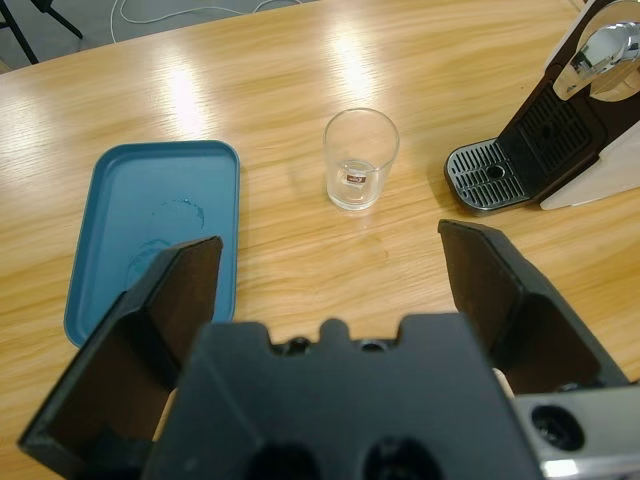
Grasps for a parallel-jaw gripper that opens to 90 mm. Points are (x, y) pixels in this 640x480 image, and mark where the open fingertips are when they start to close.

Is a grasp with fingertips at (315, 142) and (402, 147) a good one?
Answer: Yes

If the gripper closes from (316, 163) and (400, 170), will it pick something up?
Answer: Yes

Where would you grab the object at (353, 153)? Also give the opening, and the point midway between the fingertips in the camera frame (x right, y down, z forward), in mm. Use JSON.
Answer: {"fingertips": [[315, 148], [402, 162]], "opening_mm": 90, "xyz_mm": [33, -105, 302]}

